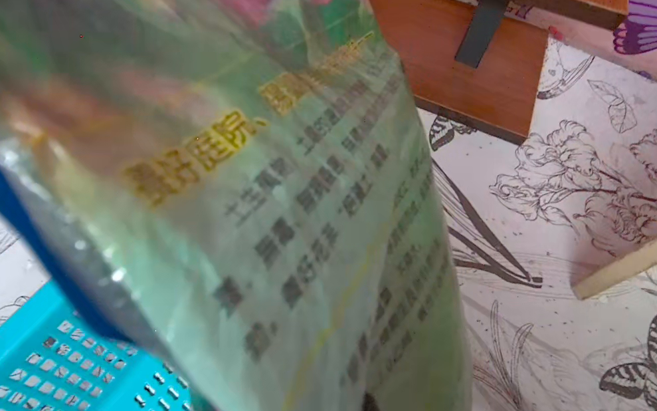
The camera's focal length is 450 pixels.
The camera sees the surface at 487,267 at a depth of 395 mm.
From the look of it, the surface at 546,165 is 443 mm from the camera.
The surface at 91,399 lies at roughly 306 mm from the camera.
The camera is separated from the surface at 414,45 by 474 mm.
The distance between the lens and the surface at 588,251 is 410 mm.
From the viewpoint of this photo, the surface at 574,277 is 398 mm away.
From where the picture was taken, the surface at 439,178 is about 427 mm away.
The actual distance between the surface at 414,45 and the surface at 91,399 is close to 413 mm.
